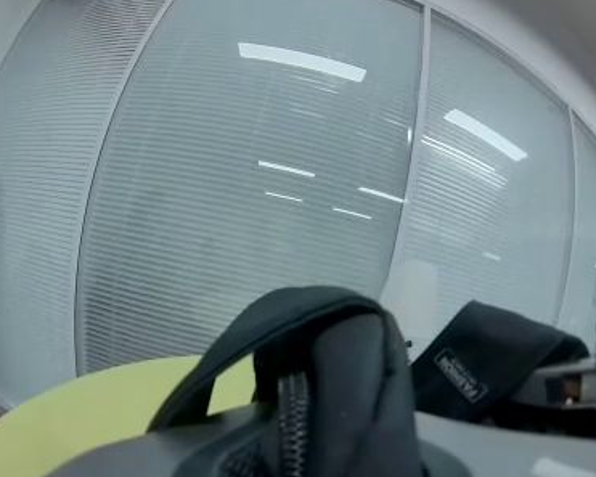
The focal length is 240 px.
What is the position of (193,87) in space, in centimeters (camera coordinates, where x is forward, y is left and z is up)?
(78.0, 36.8, 54.6)

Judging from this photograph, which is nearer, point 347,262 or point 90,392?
point 90,392

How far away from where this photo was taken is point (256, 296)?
29.39 inches

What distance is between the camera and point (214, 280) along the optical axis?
739 mm

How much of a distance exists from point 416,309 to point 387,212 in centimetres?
40.2

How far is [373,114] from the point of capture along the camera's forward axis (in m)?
0.833

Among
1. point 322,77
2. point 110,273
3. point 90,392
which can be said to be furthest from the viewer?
point 322,77

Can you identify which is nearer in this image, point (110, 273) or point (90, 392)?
point (90, 392)

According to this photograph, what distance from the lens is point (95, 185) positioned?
0.720 meters

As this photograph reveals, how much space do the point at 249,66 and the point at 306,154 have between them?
406 millimetres

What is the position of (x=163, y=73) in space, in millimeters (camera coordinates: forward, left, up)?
(773, 496, 630)

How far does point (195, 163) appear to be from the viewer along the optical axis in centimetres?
76.2

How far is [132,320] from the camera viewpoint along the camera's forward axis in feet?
2.297

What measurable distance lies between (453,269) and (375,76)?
80.0 centimetres

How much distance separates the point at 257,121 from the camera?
79.3 cm

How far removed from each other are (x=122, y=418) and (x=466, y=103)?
1510 mm

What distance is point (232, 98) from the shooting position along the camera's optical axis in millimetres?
790

